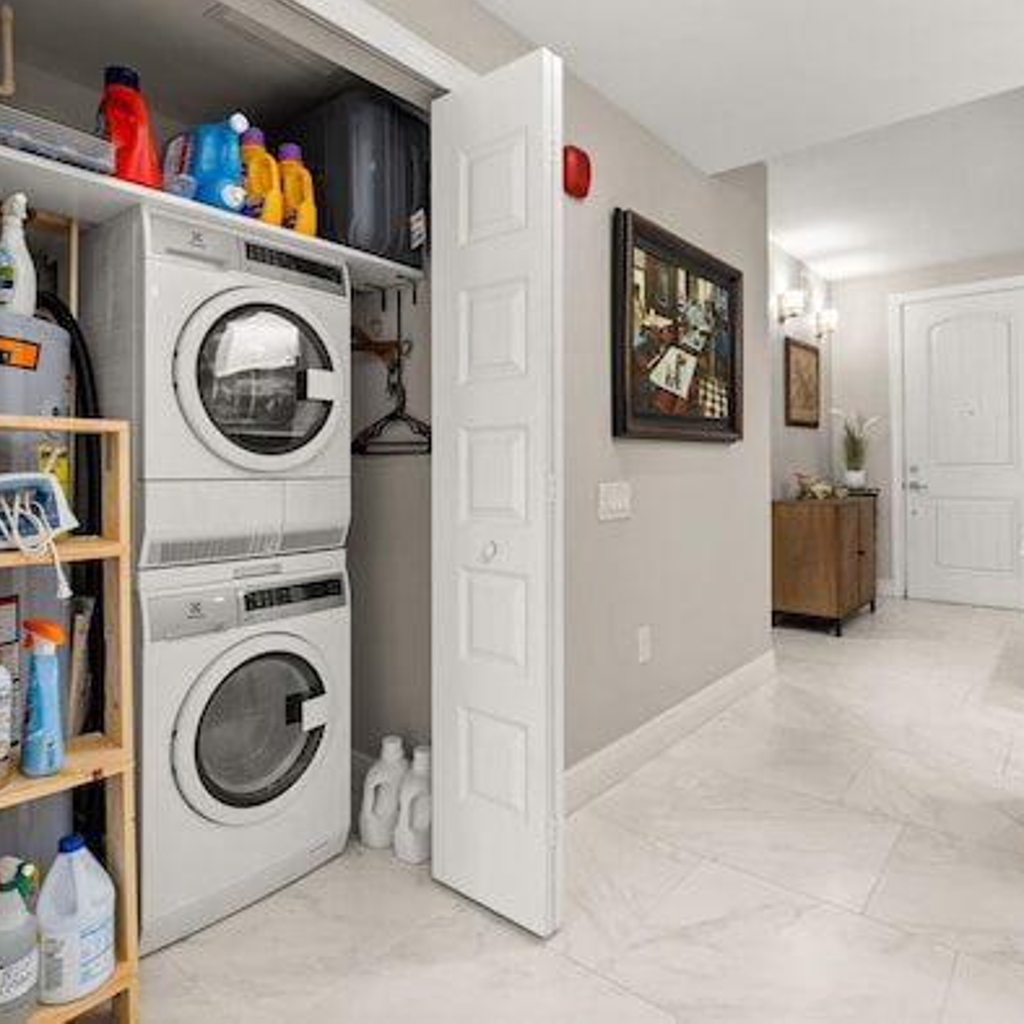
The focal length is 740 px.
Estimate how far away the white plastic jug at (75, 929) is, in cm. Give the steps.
Opposite edges: (75, 833), (75, 1000)
True span ≈ 29.7 cm
Span in pixels = 1000 - 833 = 167 px
Depth = focal length · true span / span in pixels = 740 · 29.7 / 167 = 131.6 cm
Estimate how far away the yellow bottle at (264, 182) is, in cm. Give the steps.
Opposite edges: (255, 127), (267, 223)
True span ≈ 24.5 cm
Span in pixels = √((267 - 255)² + (223 - 127)²) = 97 px
Depth = focal length · true span / span in pixels = 740 · 24.5 / 97 = 186.9 cm
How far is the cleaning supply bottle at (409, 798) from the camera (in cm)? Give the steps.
Opposite edges: (415, 747), (414, 864)
True span ≈ 32.2 cm
Span in pixels = √((415 - 414)² + (864 - 747)²) = 117 px
Depth = focal length · true span / span in pixels = 740 · 32.2 / 117 = 203.7 cm
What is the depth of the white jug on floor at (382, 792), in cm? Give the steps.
Opposite edges: (393, 735), (371, 848)
True span ≈ 32.8 cm
Span in pixels = √((393 - 371)² + (848 - 735)²) = 115 px
Depth = focal length · true span / span in pixels = 740 · 32.8 / 115 = 211.1 cm
